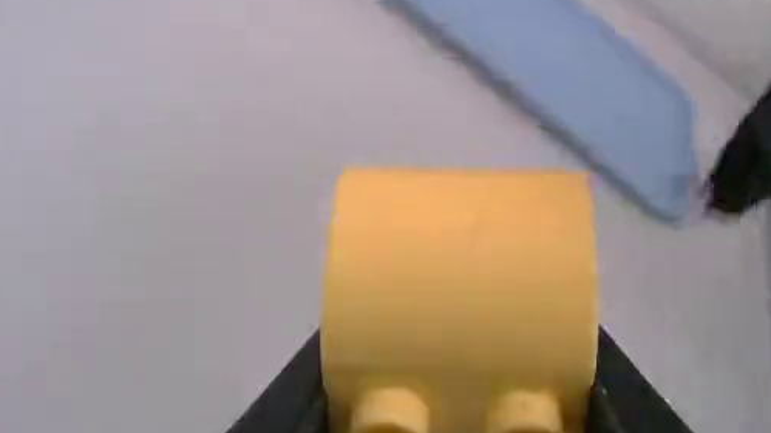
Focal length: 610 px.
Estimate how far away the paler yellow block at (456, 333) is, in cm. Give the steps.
Real span ≈ 3.3 cm
Endpoints: (322, 333), (595, 333)
Span in the image = 595 - 322 = 273 px
Distance = focal length × real span / span in the image = 610 × 3.3 / 273 = 7.4 cm
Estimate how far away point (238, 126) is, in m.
0.38
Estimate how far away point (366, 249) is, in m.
0.07
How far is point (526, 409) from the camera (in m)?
0.07
